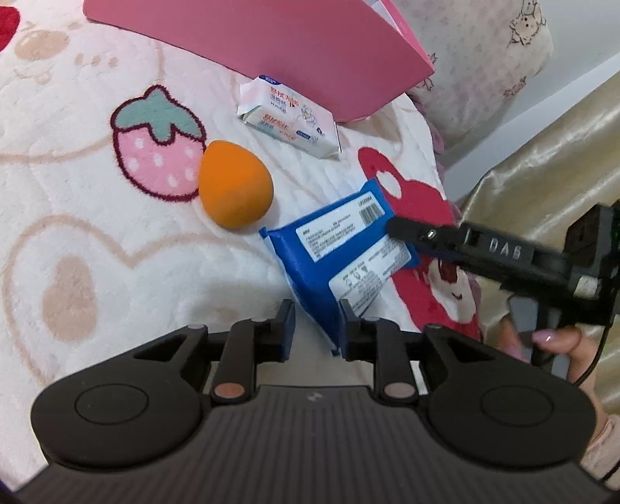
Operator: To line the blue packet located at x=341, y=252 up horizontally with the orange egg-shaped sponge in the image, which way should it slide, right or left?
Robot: Left
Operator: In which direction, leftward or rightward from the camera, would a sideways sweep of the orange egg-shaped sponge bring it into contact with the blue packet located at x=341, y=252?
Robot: Rightward
